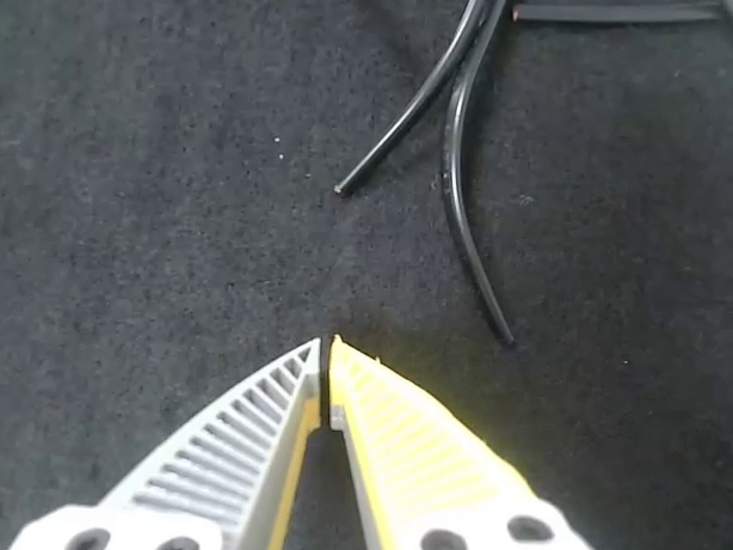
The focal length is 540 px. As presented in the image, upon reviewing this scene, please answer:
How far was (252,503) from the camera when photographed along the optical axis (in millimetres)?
78

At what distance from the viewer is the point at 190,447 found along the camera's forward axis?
8.9cm

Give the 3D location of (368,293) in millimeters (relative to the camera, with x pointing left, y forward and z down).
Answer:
(0, 136, 5)

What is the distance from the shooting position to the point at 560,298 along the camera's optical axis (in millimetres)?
138

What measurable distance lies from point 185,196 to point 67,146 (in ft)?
0.11

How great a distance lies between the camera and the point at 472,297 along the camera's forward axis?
137 mm

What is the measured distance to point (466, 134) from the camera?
14.1 cm

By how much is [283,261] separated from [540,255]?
65 mm

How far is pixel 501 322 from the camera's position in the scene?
0.14 metres

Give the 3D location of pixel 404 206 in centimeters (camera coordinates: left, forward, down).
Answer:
(-1.0, 13.8, -1.7)

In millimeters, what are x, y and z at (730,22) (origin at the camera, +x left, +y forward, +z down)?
(-98, 147, -68)

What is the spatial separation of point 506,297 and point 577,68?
0.06 meters

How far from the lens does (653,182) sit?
14.2 centimetres

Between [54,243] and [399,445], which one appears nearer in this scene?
[399,445]

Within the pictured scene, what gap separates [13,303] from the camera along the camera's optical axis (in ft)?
0.43

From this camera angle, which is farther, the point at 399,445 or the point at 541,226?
the point at 541,226

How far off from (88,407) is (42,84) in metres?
0.08

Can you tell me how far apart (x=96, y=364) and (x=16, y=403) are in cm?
2.1

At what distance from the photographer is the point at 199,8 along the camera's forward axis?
13.9cm

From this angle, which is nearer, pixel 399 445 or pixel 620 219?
pixel 399 445
